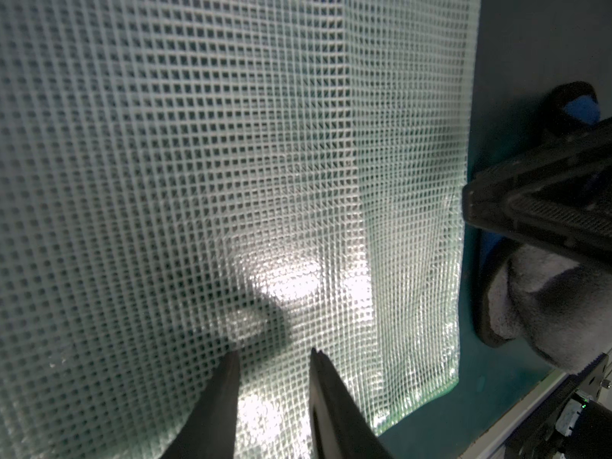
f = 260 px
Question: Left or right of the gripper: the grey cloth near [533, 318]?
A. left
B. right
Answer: B

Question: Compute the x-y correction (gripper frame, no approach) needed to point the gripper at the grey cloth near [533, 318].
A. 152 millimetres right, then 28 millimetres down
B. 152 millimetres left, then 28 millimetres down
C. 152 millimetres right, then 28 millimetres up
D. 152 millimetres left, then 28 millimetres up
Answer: A

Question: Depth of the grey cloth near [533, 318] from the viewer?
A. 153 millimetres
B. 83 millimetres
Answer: A

